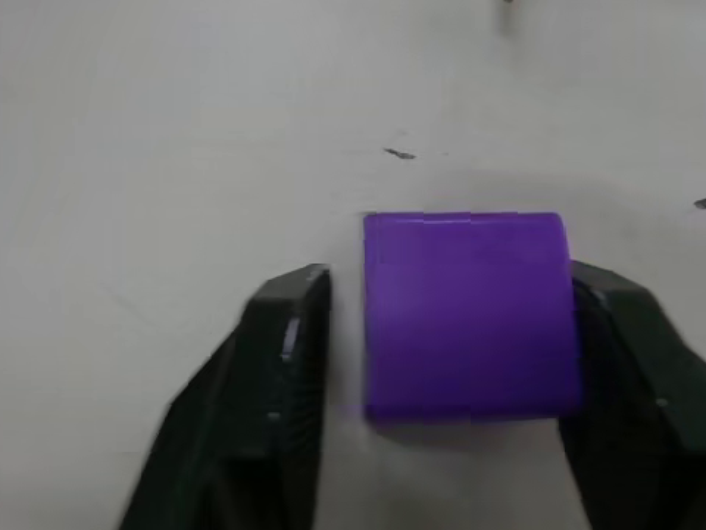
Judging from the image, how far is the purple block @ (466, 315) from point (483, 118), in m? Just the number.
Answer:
0.050
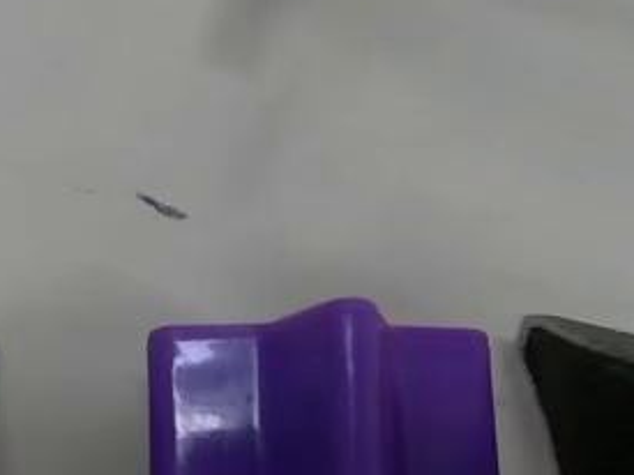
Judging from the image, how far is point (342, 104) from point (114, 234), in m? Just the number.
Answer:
0.034
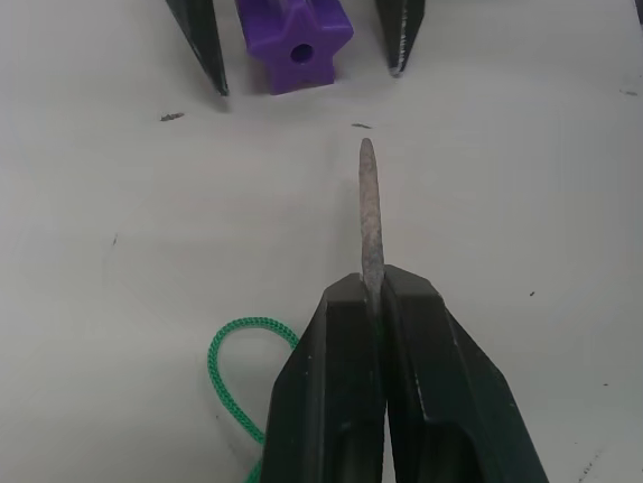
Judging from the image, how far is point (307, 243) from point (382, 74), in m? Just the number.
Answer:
0.074
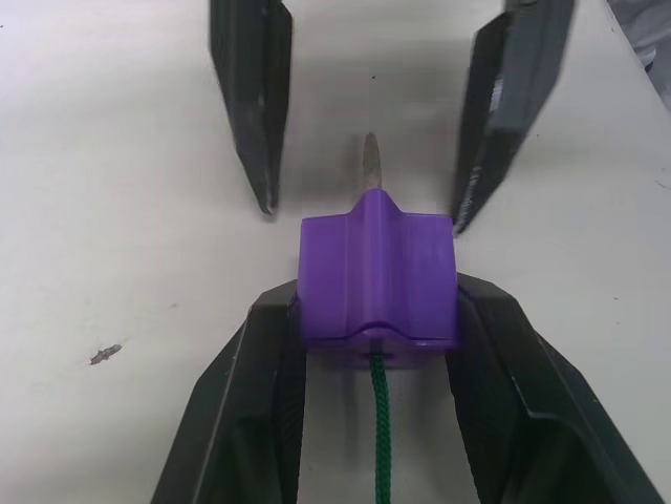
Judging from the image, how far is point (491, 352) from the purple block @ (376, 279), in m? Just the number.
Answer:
0.023
